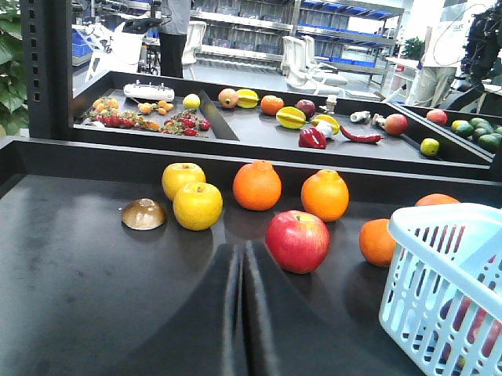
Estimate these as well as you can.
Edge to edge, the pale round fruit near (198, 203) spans 87 millimeters.
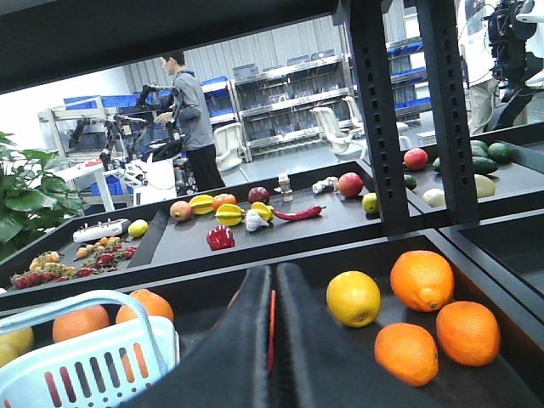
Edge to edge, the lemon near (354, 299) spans 85 millimeters.
